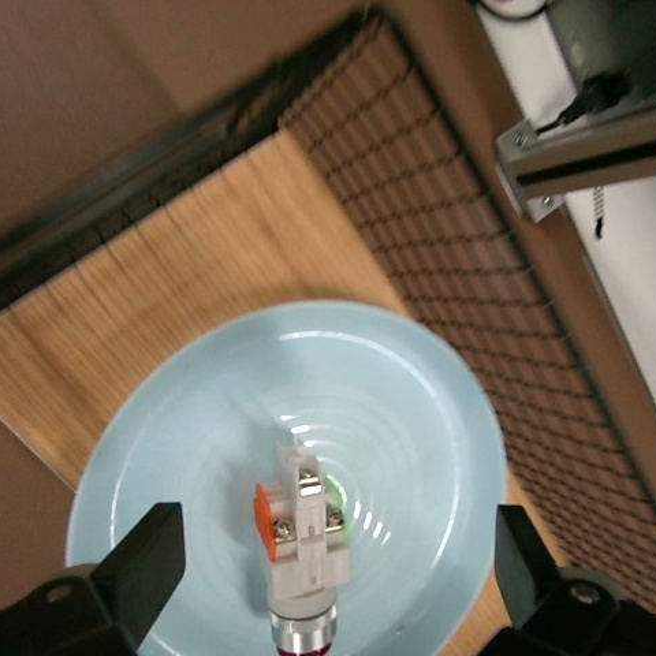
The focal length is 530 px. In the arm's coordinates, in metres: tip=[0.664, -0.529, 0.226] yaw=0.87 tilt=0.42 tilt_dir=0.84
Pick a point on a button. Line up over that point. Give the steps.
Button: pixel (305, 526)
Where the gripper would land: (303, 489)
Gap right in the picture ≈ -0.001 m
Gap up in the picture ≈ -0.013 m
Picture right, in the arm's axes = (cos(yaw), sin(yaw)) = (cos(0.87), sin(0.87)) = (0.645, 0.764)
Picture up, in the arm's axes = (-sin(yaw), cos(yaw)) = (-0.764, 0.645)
Move = gap right × picture right + gap up × picture up = -0.001 × (0.645, 0.764) + (-0.013) × (-0.764, 0.645) = (0.009, -0.009) m
Target = tip + move = (0.664, -0.529) + (0.009, -0.009) = (0.673, -0.538) m
Distance to move = √(0.009² + (-0.009)²) = 0.013 m
Lined up to begin with (within 0.02 m)? 0.013 < 0.02, so yes
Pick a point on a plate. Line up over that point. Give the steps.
Plate: pixel (383, 383)
Where the gripper would land: (303, 489)
Gap right in the picture ≈ 0.045 m
Gap up in the picture ≈ 0.032 m
Picture right, in the arm's axes = (cos(yaw), sin(yaw)) = (cos(0.87), sin(0.87)) = (0.645, 0.764)
Picture up, in the arm's axes = (-sin(yaw), cos(yaw)) = (-0.764, 0.645)
Move = gap right × picture right + gap up × picture up = 0.045 × (0.645, 0.764) + 0.032 × (-0.764, 0.645) = (0.005, 0.055) m
Target = tip + move = (0.664, -0.529) + (0.005, 0.055) = (0.669, -0.474) m
Distance to move = √(0.005² + 0.055²) = 0.055 m
Lined up to begin with (within 0.02 m)? 0.055 ≥ 0.02, so no
